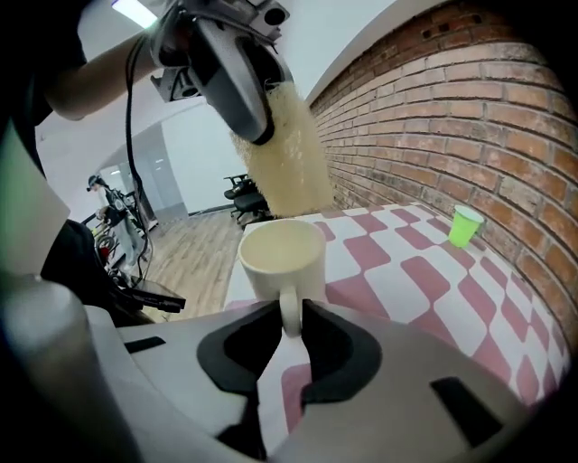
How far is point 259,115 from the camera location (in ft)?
0.212

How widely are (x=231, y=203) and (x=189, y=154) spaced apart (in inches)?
50.66

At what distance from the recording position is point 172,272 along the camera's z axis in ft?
4.451

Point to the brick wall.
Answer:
(470,108)

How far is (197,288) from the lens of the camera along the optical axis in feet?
3.792

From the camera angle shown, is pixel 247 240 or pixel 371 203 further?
pixel 371 203

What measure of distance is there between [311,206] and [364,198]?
822 mm

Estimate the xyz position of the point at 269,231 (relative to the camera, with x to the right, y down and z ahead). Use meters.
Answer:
(-0.024, -0.001, 0.143)

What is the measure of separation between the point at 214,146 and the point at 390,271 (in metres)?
2.917

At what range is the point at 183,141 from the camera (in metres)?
1.864

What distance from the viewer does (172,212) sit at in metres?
2.726

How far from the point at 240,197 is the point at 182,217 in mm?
2314

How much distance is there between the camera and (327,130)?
41.48 inches

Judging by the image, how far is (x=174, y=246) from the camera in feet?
6.044

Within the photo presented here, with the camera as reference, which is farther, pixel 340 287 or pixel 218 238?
pixel 218 238

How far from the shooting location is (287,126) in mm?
71

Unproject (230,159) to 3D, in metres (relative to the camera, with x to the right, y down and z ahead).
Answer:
(-1.129, -1.352, 2.226)

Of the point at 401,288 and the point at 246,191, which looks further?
the point at 246,191
